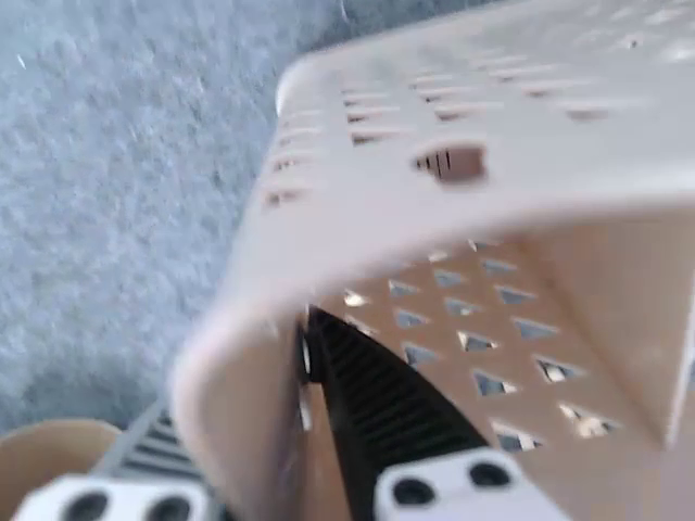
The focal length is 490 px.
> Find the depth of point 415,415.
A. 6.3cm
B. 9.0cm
B. 9.0cm
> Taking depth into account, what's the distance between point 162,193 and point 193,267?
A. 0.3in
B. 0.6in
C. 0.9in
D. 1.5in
D. 1.5in
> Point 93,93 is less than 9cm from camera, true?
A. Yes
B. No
B. No
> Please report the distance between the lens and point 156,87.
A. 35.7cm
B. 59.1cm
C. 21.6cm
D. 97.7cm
C. 21.6cm
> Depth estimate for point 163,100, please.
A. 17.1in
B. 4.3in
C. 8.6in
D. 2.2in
C. 8.6in
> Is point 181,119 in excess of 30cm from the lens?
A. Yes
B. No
B. No
